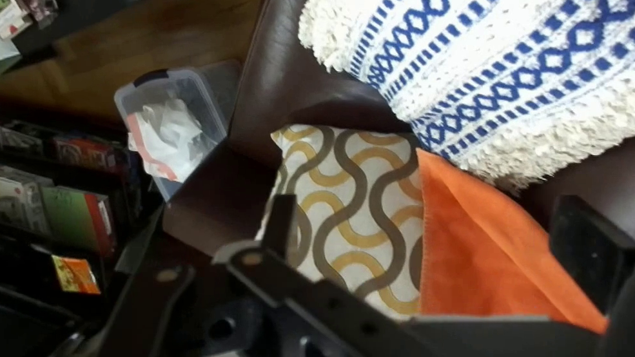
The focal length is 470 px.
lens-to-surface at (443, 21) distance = 0.564 meters
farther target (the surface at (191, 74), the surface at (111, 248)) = The surface at (111, 248)
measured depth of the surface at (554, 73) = 0.540 meters
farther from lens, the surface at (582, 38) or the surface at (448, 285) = The surface at (448, 285)
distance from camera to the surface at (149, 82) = 1.347 meters
